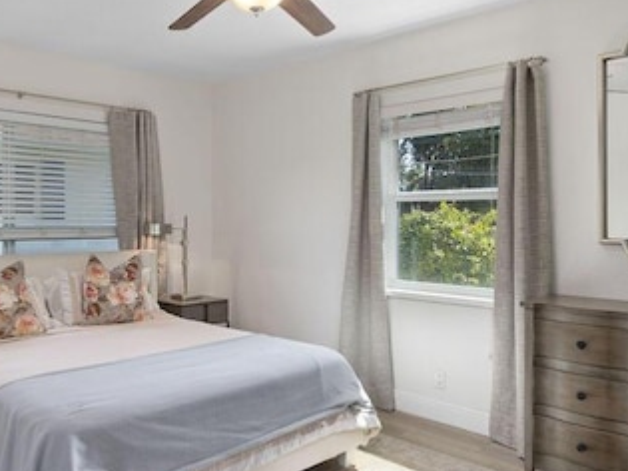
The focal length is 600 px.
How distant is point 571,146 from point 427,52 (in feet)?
3.64

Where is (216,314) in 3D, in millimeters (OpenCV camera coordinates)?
(-797, 629, 4790)

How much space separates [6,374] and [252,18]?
95.0 inches

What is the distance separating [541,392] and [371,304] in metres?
1.35

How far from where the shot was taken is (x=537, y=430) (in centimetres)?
313

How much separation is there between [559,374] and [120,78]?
3.74 m

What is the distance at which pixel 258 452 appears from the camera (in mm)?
2685

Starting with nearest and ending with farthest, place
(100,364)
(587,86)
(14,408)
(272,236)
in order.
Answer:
(14,408) < (100,364) < (587,86) < (272,236)

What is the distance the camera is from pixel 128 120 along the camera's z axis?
467 centimetres

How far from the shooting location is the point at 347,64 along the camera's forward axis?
14.4 feet

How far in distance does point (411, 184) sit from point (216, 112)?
6.88 ft

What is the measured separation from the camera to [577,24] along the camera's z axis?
3369 mm

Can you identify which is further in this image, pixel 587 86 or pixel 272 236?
pixel 272 236

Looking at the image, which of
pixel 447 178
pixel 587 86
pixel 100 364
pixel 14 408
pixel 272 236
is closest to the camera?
pixel 14 408

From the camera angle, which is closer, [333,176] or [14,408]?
[14,408]

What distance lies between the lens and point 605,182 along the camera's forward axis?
3289 mm

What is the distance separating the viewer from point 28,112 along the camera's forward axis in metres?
4.15

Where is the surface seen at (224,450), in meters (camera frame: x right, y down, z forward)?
(-0.38, 0.90, 2.52)

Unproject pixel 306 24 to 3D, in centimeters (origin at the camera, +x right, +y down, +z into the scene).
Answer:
(-4, -96, 274)

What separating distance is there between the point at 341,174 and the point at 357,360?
1.33m

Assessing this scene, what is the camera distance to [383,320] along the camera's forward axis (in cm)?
418

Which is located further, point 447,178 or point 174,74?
point 174,74

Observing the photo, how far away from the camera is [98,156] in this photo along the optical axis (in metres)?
4.57
